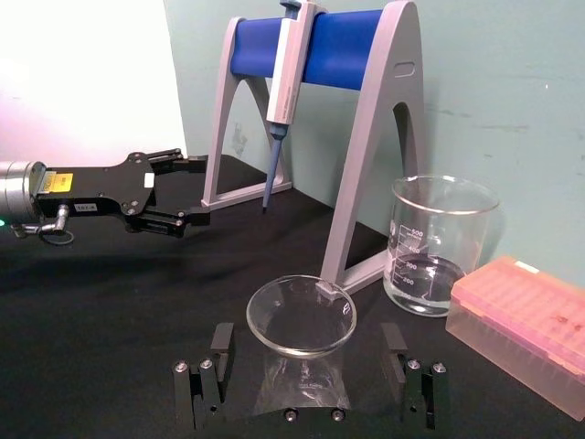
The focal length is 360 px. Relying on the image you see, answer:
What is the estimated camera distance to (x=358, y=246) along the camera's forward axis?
1.548 feet

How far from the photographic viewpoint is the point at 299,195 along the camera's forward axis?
0.625 meters

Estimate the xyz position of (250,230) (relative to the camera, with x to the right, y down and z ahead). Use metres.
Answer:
(-0.055, 0.016, 0.510)

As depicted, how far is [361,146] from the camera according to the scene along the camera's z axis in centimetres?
32.0

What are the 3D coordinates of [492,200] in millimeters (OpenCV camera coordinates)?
(179, -17, 317)

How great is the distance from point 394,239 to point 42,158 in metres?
0.936

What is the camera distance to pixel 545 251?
334 millimetres

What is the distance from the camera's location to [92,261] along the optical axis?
44.2 cm

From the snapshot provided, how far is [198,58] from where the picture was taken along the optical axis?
83.4cm

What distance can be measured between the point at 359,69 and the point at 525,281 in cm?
24.0

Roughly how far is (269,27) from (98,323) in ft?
1.231

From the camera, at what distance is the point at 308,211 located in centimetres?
56.4

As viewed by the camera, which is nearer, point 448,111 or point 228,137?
point 448,111

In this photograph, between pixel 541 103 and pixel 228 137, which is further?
pixel 228 137

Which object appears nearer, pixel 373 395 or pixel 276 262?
pixel 373 395

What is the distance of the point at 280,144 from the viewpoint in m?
0.404

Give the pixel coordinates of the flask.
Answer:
[303, 315]

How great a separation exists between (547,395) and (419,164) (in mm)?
227
